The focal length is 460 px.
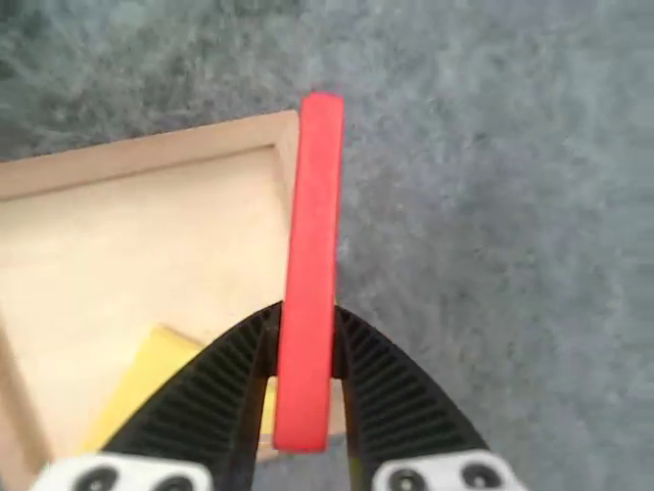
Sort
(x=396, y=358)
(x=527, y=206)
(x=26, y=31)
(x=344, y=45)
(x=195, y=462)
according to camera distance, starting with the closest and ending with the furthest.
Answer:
(x=195, y=462)
(x=396, y=358)
(x=26, y=31)
(x=344, y=45)
(x=527, y=206)

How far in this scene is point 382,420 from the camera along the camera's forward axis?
0.285 ft

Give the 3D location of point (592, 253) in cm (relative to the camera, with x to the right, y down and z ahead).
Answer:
(12.1, 0.6, 20.9)

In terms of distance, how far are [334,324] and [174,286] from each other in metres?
0.07

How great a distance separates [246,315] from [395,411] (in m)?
0.09

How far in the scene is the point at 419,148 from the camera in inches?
7.05

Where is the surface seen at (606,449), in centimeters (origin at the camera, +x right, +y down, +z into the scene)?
(14.2, 10.5, 23.2)

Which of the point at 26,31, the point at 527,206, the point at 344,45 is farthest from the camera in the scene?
the point at 527,206

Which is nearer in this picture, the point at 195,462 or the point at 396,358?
the point at 195,462

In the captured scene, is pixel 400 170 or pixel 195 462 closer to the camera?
pixel 195 462

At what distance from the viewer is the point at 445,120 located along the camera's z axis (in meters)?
0.18

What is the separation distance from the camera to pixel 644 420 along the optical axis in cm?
23.5

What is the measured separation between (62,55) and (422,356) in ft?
0.56

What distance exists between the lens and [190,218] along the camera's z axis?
0.16 metres

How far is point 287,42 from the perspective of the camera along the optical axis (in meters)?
0.16

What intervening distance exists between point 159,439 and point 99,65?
0.388ft

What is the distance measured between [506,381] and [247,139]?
0.505ft

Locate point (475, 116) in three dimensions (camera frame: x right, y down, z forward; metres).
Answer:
(0.060, -0.048, 0.182)

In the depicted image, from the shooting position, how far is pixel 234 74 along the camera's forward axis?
0.514 ft

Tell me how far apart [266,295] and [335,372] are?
6.4 centimetres

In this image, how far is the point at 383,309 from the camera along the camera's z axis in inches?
7.38

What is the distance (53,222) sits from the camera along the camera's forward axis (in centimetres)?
15.0

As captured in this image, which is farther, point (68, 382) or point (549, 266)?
point (549, 266)
